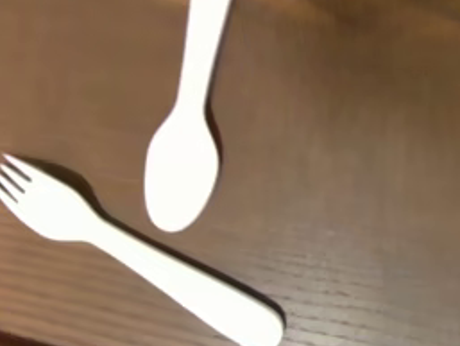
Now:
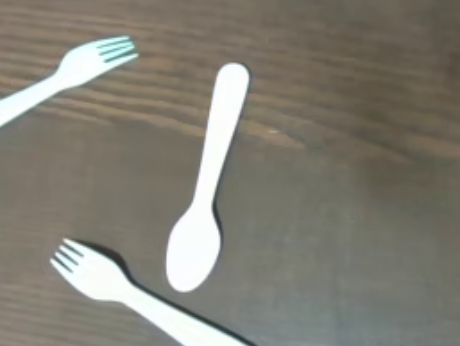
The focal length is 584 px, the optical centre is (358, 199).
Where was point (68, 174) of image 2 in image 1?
[1, 62]
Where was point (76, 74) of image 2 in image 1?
out of view
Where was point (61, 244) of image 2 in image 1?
[1, 162]
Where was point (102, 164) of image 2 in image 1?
[47, 46]
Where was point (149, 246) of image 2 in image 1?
[121, 165]
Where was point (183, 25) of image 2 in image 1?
out of view
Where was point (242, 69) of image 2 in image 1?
out of view
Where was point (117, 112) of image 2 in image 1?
out of view
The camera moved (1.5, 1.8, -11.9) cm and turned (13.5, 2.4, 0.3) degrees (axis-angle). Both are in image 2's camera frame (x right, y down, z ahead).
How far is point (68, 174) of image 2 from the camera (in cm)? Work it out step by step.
Same point in image 1: (1, 62)
Lens distortion: small
Corrected for the turn = (1, 62) rotated by (-13.5, -2.4, -0.3) degrees = (-24, 202)
Shift in x = -24 - 68 = -92 px
Pixels from centre = -24 - 358 = -382 px
Depth = (focal length × move right - pixels from centre × move ahead) / shift = (584 × 1.5 - (-382) × (-11.9)) / (-92) = (876 - 4545.8) / (-92) = -3669.8 / (-92) = 39.9 cm
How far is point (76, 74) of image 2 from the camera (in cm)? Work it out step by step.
Same point in image 1: out of view, so can't triangulate
Estimated depth ≈ 41.3 cm
